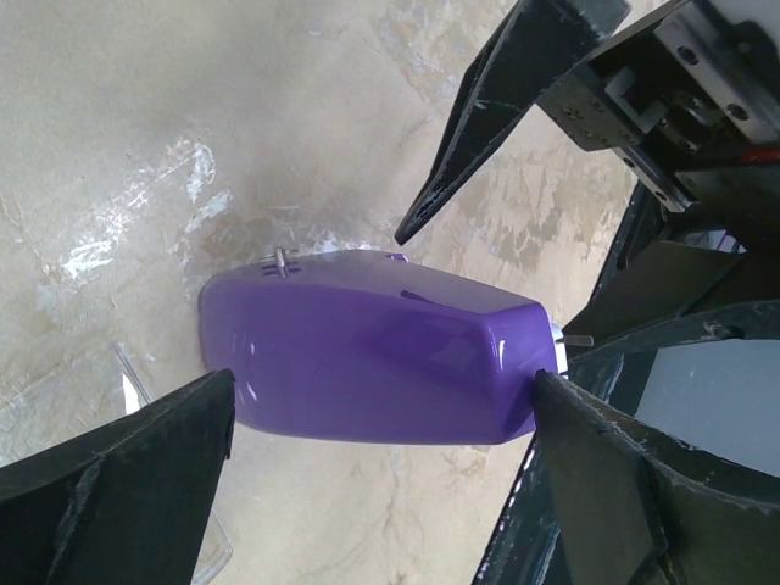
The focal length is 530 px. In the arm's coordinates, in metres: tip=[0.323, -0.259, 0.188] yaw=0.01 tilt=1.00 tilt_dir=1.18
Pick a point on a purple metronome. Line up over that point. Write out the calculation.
Purple metronome: pixel (372, 360)
Where the gripper would land: (334, 372)
Gap right in the picture ≈ 0.005 m
Gap up in the picture ≈ 0.006 m
Picture right, in the arm's axes = (cos(yaw), sin(yaw)) = (cos(0.01), sin(0.01)) = (1.000, 0.010)
Picture up, in the arm's axes = (-sin(yaw), cos(yaw)) = (-0.010, 1.000)
Move = gap right × picture right + gap up × picture up = 0.005 × (1.000, 0.010) + 0.006 × (-0.010, 1.000) = (0.005, 0.006) m
New position = tip + move = (0.323, -0.259) + (0.005, 0.006) = (0.328, -0.253) m
Distance to move = √(0.005² + 0.006²) = 0.008 m
Lined up already (within 0.02 m)? 0.008 < 0.02, so yes
